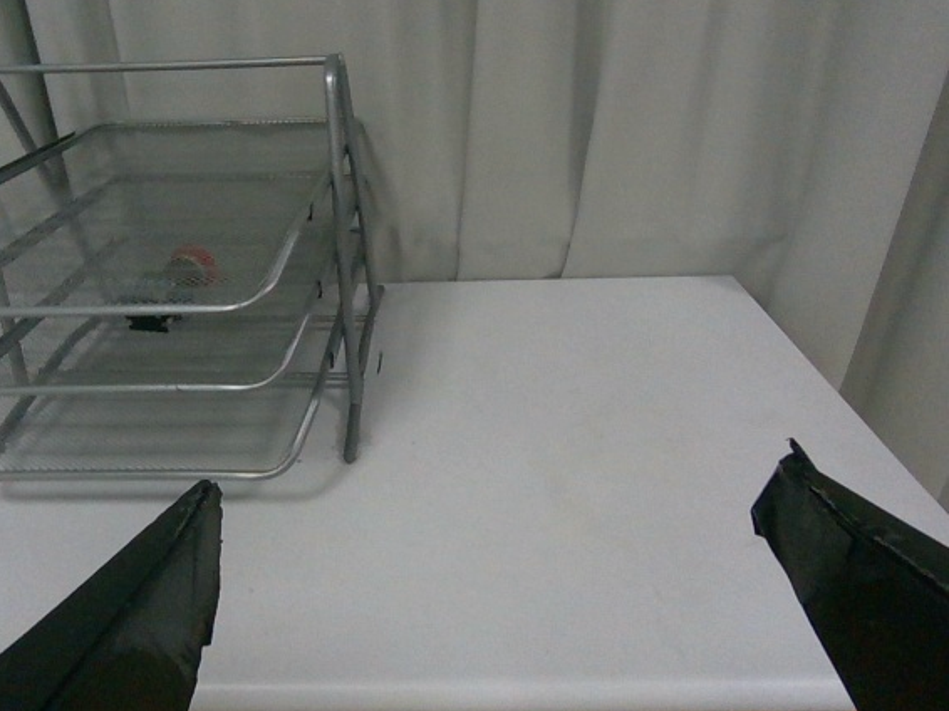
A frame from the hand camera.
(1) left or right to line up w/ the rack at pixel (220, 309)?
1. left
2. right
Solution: 1. left
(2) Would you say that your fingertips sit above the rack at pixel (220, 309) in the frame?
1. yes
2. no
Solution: 2. no
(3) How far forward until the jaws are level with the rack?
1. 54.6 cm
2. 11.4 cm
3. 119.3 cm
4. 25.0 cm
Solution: 4. 25.0 cm
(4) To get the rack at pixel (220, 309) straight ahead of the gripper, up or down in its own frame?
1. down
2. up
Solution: 1. down
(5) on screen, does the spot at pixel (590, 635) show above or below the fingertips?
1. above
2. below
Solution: 2. below
